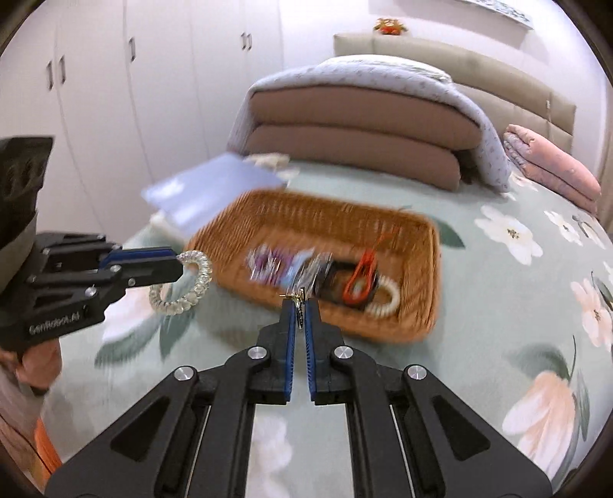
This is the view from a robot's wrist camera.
Prompt: Is the green flowery bedspread at (498, 268) nearer than 60 cm to the camera or not? Yes or no?
Response: yes

Prompt: Say whether pixel (394, 203) sits closer to the lens than pixel (322, 205) does. Yes or no?
Response: no

Prompt: Measure the green flowery bedspread at (498, 268) to pixel (394, 203), straight line. Use cm.
Response: 24.6

Prompt: Distance of pixel (350, 382) from the lens? Use cm.
Response: 6.9

Prompt: Estimate the true distance between pixel (203, 176) and pixel (350, 382). Use cm.
Response: 48.8

Prompt: What's the distance from my viewpoint to pixel (286, 398)? Use cm.
Response: 6.8

